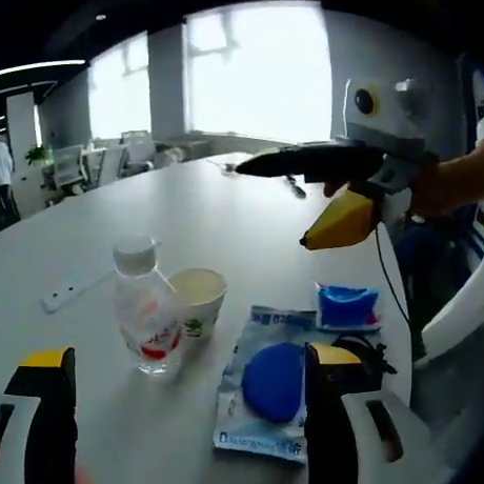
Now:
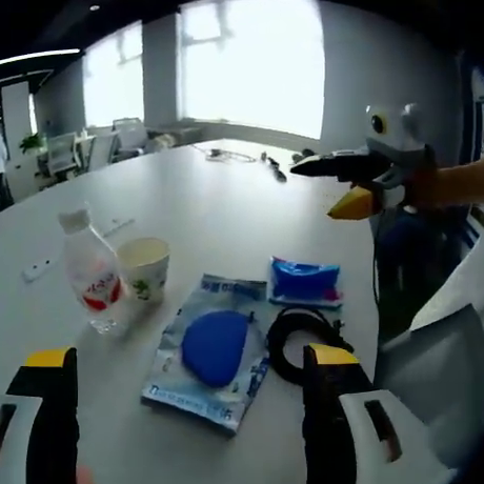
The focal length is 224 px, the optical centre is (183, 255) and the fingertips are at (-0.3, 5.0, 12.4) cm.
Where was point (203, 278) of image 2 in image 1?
[252, 310]
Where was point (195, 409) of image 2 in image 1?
[267, 450]
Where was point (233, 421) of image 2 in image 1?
[302, 455]
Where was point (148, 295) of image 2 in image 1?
[200, 332]
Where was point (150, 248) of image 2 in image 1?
[202, 282]
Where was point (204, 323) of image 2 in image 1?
[262, 359]
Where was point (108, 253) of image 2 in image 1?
[168, 292]
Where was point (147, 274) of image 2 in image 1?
[204, 312]
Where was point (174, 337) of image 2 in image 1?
[233, 377]
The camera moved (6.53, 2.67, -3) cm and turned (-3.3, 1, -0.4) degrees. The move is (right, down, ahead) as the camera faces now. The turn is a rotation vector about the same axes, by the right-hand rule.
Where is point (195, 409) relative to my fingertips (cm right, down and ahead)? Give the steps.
In image 1: (267, 450)
Lens distortion: too large to triangulate
Depth by eye ≈ 18.2 cm
Right of the camera ≈ 1.1 cm
Down from the camera ≈ 15.1 cm
Offset = (right, down, depth) − fingertips = (1.1, 15.1, 18.2) − (-0.3, 5.0, 12.4) = (1.4, 10.1, 5.8) cm
Would closing now pinch that exact spot? no
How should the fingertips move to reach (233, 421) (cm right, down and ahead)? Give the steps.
In image 1: (302, 455)
Lens distortion: too large to triangulate
Depth by eye ≈ 17.5 cm
Right of the camera ≈ 4.9 cm
Down from the camera ≈ 16.7 cm
Offset = (right, down, depth) − fingertips = (4.9, 16.7, 17.5) − (-0.3, 5.0, 12.4) = (5.2, 11.7, 5.1) cm
Would closing now pinch that exact spot? no
